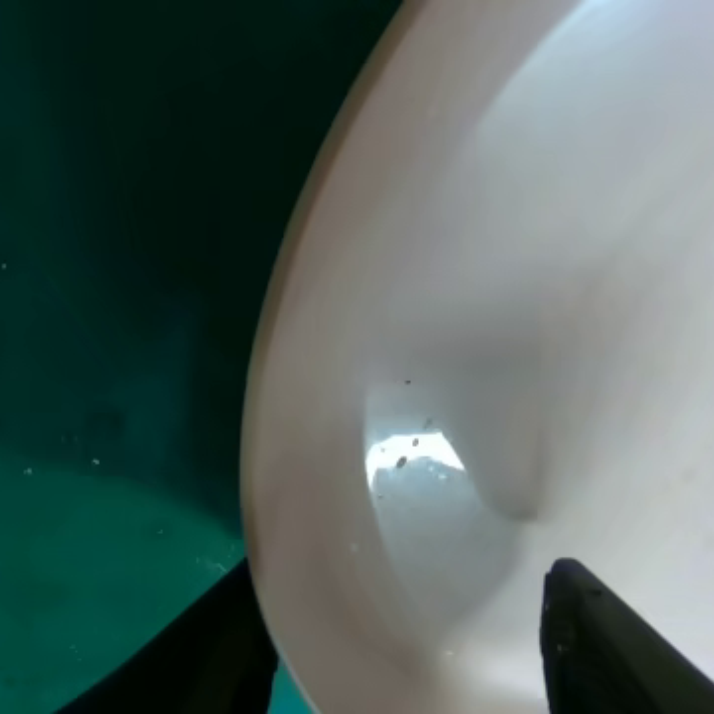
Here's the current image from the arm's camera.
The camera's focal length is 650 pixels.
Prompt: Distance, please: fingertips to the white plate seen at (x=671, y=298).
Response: Approx. 5.7 cm

